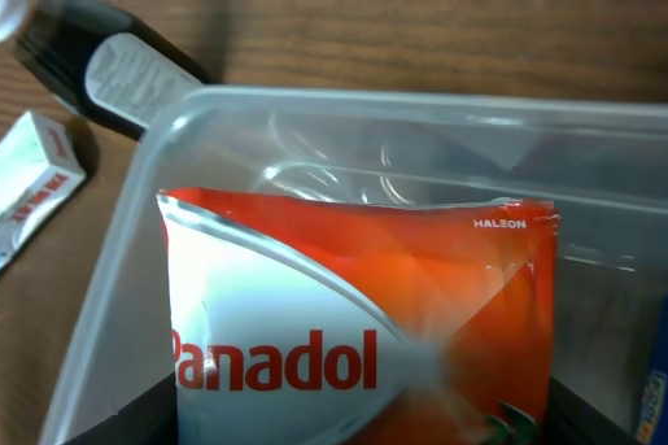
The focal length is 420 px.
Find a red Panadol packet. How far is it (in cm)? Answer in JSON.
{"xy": [362, 312], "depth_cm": 6.8}
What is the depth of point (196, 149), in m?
0.098
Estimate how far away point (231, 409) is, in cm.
6.6
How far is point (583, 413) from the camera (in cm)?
6.7
